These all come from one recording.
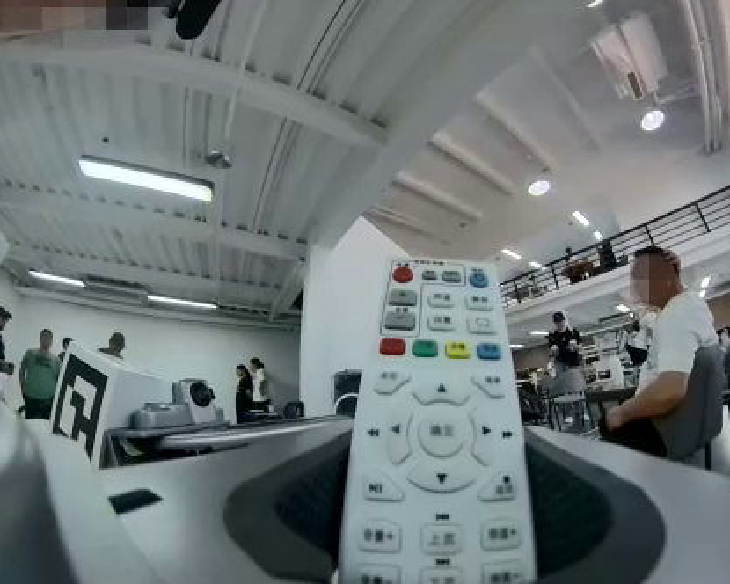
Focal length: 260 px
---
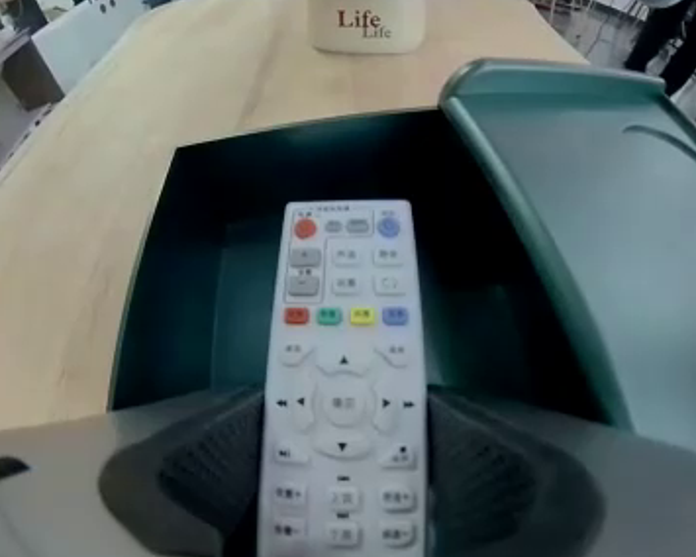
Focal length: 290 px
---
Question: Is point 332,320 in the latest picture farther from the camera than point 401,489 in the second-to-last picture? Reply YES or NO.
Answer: YES

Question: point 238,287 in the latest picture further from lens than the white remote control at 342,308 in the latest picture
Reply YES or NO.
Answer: YES

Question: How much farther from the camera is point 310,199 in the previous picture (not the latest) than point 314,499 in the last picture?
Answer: 2.54m

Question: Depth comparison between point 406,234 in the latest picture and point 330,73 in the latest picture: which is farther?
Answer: point 330,73 in the latest picture

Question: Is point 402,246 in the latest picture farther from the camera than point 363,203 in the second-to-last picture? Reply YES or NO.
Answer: NO

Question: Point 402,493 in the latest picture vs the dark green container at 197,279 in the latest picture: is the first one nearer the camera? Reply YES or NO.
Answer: YES

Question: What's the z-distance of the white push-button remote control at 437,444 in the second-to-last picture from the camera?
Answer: 0.08m

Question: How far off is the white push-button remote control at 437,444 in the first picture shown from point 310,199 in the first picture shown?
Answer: 2.77m

